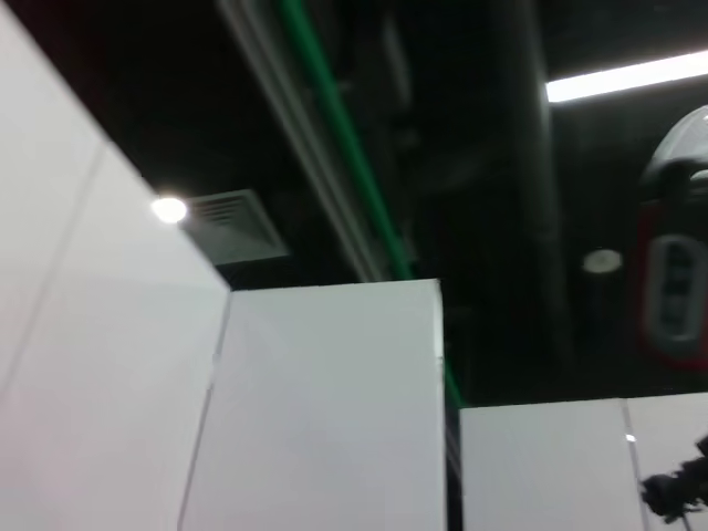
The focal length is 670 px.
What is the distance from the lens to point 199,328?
118.3 cm

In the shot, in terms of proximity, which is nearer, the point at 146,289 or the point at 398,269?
the point at 146,289

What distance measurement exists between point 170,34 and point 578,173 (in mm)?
2149

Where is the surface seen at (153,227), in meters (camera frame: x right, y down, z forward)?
(-0.311, -0.067, 1.088)

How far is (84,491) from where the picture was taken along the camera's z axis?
84.4cm

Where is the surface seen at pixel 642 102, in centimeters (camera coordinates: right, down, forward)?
(135.9, -76.8, 313.3)

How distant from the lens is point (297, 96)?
2534 mm

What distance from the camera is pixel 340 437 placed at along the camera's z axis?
1.082m

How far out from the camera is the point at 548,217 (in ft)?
11.583

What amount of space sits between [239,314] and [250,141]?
1.914 metres

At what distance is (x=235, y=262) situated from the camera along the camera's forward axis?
382.3cm

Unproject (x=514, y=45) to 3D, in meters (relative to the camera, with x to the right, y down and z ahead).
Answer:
(0.662, -0.879, 2.672)

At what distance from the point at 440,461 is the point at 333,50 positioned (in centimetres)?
200.2

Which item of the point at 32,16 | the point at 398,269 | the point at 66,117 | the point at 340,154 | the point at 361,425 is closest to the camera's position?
the point at 66,117

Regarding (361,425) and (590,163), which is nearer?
(361,425)

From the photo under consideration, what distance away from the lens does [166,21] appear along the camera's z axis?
260.5 cm

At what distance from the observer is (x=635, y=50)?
9.566ft

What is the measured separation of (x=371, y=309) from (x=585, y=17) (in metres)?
2.125

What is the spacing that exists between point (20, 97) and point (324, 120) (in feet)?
6.467

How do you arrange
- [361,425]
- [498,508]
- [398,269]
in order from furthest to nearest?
[398,269], [498,508], [361,425]

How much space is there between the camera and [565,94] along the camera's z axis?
298.2 cm

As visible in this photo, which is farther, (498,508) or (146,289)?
(498,508)

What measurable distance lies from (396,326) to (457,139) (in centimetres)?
225.0
